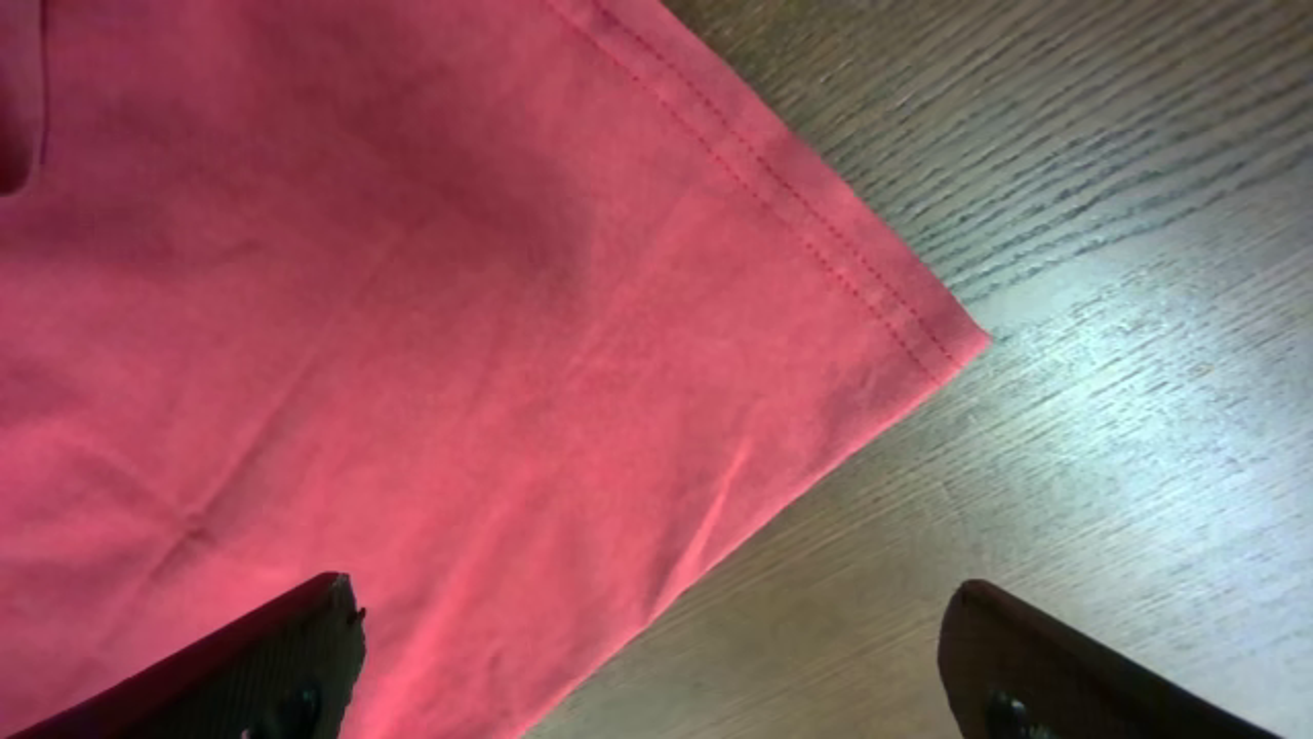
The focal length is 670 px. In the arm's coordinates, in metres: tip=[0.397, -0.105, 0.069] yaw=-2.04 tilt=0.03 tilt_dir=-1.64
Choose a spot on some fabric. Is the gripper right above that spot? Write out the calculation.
Fabric: pixel (462, 315)
Spot straight below the gripper: (642, 384)
Gap right in the picture ≈ -0.042 m
Gap up in the picture ≈ 0.018 m
Picture right, in the arm's axes = (cos(yaw), sin(yaw)) = (cos(-2.04), sin(-2.04)) = (-0.452, -0.892)
Picture up, in the arm's axes = (-sin(yaw), cos(yaw)) = (0.892, -0.452)
Move = gap right × picture right + gap up × picture up = -0.042 × (-0.452, -0.892) + 0.018 × (0.892, -0.452) = (0.035, 0.029) m
Target = tip + move = (0.397, -0.105) + (0.035, 0.029) = (0.432, -0.076) m
Length of the move = √(0.035² + 0.029²) = 0.045 m
Lined up (within 0.02 m)? 0.045 ≥ 0.02, so no
